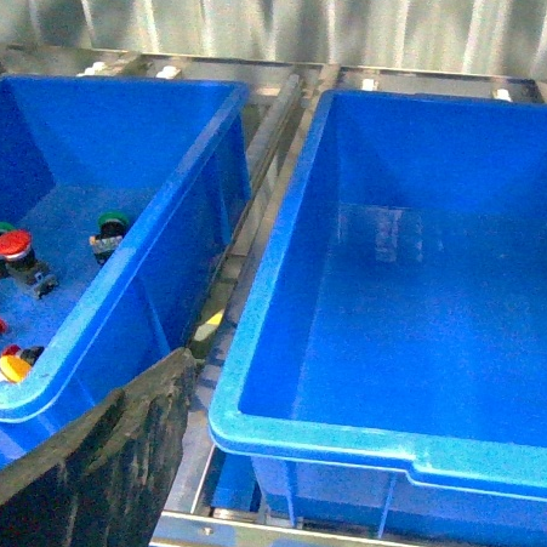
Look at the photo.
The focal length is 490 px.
<question>Would the gripper still be short of the empty single-rimmed crate located at column 420, row 451 after advancing 20 centimeters in the direction it points? Reply YES or NO.</question>
<answer>NO</answer>
<question>If I want the fingers aimed exactly at the empty single-rimmed crate located at column 420, row 451, how do I shift them without going forward? Give it in centimeters.</question>
<answer>Right 2.9 centimeters / down 14.3 centimeters</answer>
